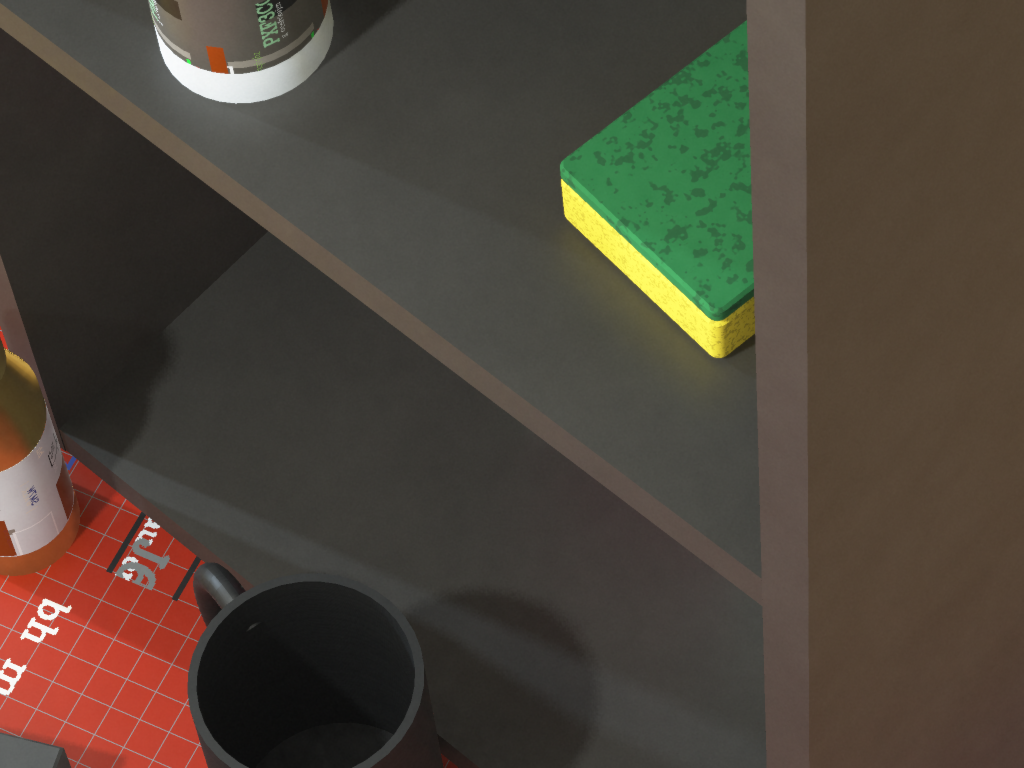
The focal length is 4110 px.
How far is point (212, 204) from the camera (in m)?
1.477
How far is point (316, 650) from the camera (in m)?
1.385
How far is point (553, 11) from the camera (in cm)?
118.7
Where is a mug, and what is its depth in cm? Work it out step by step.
Position in the image: (307, 676)
Edges: (190, 664), (423, 664)
Span in pixels = 423 − 190 = 233 px
True span ≈ 7.6 cm
Depth = focal length × true span / span in pixels = 4110 × 7.6 / 233 = 134.1 cm
